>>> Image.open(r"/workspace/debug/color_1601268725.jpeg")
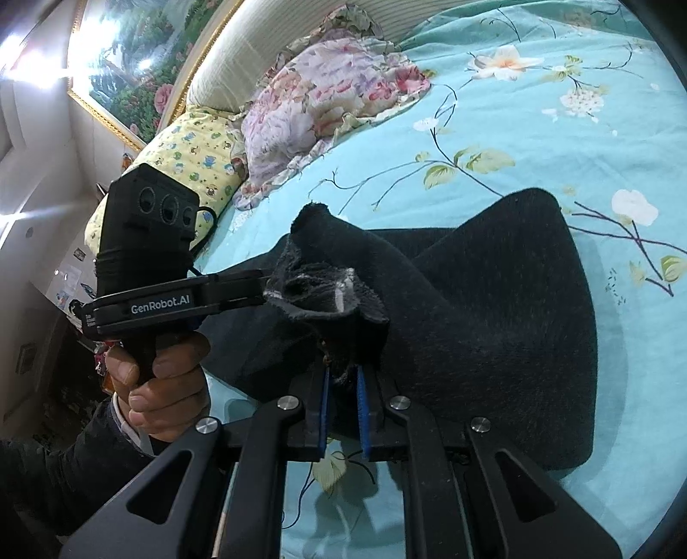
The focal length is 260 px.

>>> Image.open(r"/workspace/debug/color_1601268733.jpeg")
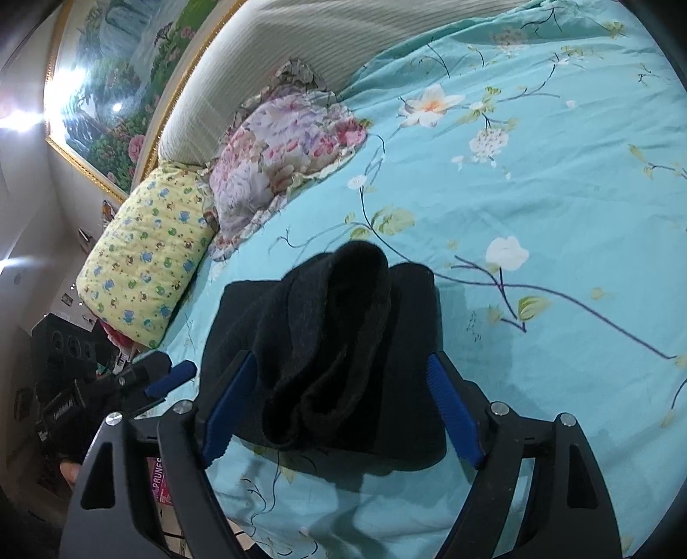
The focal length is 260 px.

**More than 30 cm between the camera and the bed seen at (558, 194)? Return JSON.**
{"estimate": false}

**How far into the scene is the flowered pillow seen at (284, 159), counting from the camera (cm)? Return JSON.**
{"estimate_cm": 44}

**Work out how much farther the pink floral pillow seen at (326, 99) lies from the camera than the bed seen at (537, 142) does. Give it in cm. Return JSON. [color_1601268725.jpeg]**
{"estimate_cm": 22}

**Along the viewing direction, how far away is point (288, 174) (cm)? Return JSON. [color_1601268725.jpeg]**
{"estimate_cm": 46}

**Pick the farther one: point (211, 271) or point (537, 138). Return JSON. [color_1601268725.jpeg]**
{"estimate": "point (211, 271)"}

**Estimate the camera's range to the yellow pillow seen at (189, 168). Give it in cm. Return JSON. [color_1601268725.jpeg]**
{"estimate_cm": 52}

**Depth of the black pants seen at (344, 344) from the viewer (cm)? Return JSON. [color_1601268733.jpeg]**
{"estimate_cm": 13}

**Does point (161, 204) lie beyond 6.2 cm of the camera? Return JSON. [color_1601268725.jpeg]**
{"estimate": true}

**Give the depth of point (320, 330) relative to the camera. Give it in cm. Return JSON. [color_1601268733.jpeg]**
{"estimate_cm": 13}

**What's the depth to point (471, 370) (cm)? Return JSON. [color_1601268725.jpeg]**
{"estimate_cm": 9}

